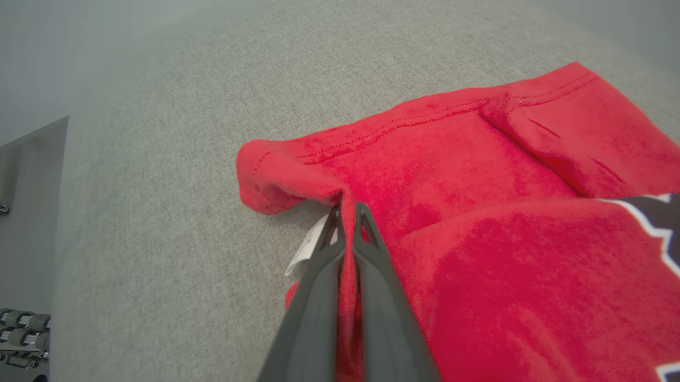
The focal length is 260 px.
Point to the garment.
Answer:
(504, 211)

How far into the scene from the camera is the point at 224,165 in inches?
6.41

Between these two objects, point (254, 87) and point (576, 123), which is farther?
point (254, 87)

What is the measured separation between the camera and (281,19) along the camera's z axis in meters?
0.244

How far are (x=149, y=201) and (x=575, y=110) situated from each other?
0.837 ft

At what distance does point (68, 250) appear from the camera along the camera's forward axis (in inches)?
6.15

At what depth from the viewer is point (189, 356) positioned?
112 mm

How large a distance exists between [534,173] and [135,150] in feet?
0.827

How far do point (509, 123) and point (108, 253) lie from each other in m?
0.237

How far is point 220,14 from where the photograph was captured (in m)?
0.272

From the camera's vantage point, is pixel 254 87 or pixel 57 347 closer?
pixel 57 347

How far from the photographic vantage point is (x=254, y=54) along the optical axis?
0.220 meters

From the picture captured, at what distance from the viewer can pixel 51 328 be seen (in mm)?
135

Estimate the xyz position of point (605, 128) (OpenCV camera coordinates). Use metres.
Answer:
(0.143, -0.033, 0.133)

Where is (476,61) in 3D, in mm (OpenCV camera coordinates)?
(92, -86, 172)

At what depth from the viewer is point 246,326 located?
11.4cm

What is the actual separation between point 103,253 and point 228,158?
0.090 m
